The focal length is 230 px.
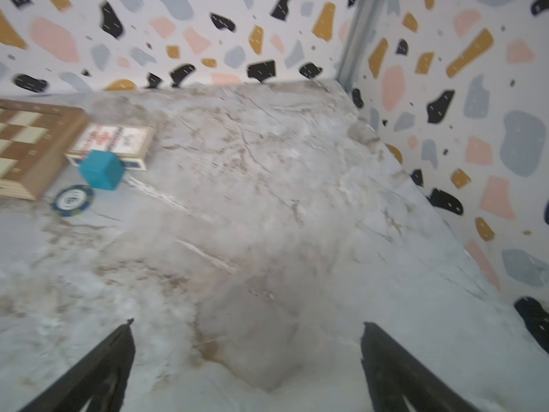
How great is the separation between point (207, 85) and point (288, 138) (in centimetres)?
19.0

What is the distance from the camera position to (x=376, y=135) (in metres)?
0.37

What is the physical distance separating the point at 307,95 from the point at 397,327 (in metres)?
0.35

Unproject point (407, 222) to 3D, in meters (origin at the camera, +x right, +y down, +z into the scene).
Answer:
(0.147, 0.017, 0.278)

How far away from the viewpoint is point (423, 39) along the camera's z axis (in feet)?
1.15

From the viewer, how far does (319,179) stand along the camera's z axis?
29.8 centimetres

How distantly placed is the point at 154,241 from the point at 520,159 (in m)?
0.38

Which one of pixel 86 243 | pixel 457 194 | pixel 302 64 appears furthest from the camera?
pixel 302 64

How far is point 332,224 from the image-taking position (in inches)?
10.27

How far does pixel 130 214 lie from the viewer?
231 mm

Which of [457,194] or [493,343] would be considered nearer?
[493,343]

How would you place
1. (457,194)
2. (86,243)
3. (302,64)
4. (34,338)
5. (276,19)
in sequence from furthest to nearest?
(302,64) > (276,19) > (457,194) > (86,243) > (34,338)

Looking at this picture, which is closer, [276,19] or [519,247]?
[519,247]

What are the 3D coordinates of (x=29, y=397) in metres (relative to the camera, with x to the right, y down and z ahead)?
(-0.170, 0.124, 0.141)

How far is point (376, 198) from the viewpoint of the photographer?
29.2 cm

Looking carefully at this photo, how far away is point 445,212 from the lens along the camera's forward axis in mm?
344

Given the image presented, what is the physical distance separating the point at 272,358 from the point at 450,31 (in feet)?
1.34

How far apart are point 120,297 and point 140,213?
83 mm

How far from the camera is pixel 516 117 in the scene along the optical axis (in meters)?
0.27

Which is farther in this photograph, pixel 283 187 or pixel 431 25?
pixel 431 25

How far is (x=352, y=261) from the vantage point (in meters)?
0.24

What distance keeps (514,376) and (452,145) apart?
239mm

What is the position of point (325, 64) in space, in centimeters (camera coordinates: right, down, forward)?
(9.2, -24.8, 44.4)
